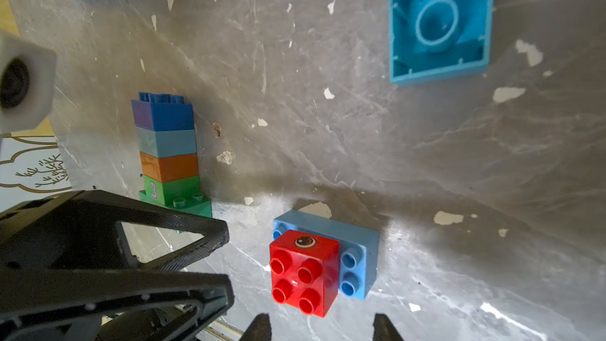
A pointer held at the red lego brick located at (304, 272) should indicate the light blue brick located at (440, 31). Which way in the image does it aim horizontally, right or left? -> right
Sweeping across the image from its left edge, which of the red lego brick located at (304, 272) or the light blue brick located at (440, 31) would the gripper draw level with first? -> the red lego brick
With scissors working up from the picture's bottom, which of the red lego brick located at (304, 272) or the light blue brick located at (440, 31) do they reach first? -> the red lego brick
